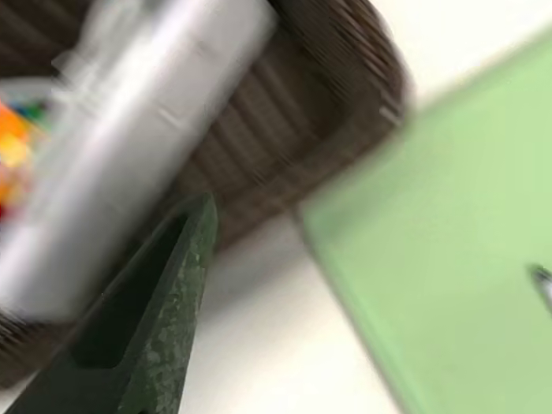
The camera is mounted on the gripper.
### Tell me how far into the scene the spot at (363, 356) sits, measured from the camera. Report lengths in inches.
12.4in

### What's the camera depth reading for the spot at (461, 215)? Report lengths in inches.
12.0in

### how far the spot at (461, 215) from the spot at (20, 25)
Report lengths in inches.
11.3in

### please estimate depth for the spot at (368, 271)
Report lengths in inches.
12.5in

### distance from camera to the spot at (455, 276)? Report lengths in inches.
11.8in

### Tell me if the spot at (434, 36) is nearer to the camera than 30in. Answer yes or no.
Yes

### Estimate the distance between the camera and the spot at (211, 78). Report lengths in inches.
12.9in

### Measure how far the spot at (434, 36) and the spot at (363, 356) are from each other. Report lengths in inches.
8.4in

